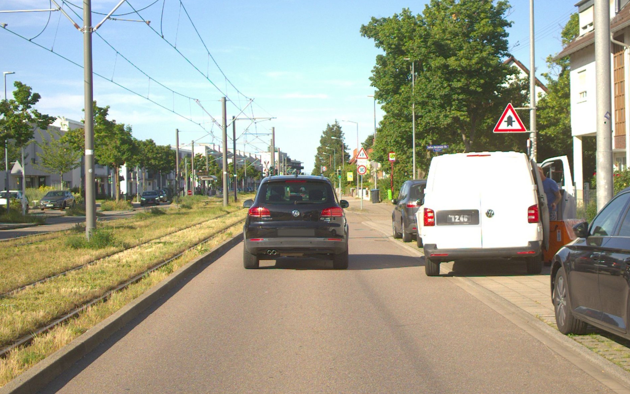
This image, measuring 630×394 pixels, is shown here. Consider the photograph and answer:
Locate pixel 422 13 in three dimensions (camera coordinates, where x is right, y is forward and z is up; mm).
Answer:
(6328, 67495, 10727)

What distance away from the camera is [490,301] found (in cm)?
1442

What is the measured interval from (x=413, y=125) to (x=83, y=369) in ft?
192

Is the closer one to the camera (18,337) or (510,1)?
(18,337)

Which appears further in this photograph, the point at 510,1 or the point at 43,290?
the point at 510,1

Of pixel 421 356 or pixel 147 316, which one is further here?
pixel 147 316

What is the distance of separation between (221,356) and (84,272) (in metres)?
9.62

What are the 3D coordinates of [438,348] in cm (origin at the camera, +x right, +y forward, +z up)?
(112, 1036, -136)

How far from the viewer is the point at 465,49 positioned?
61.8 metres

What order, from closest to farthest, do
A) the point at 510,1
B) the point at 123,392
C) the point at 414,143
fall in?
the point at 123,392
the point at 510,1
the point at 414,143

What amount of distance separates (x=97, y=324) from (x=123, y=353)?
2.38 metres

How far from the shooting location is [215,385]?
8480 mm

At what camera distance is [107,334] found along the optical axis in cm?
1083

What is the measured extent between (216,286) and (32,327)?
4.85 meters

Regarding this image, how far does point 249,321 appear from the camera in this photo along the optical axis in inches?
494

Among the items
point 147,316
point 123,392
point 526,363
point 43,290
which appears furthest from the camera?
point 43,290

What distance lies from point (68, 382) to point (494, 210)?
1001 centimetres

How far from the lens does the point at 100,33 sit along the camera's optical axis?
91.8ft

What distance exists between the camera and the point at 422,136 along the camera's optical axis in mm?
68894

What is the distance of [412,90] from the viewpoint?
66.7 metres

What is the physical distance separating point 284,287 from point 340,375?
7.60 m

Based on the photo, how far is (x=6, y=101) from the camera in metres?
67.3

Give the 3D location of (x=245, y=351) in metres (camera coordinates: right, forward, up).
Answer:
(-0.62, 10.25, -1.38)
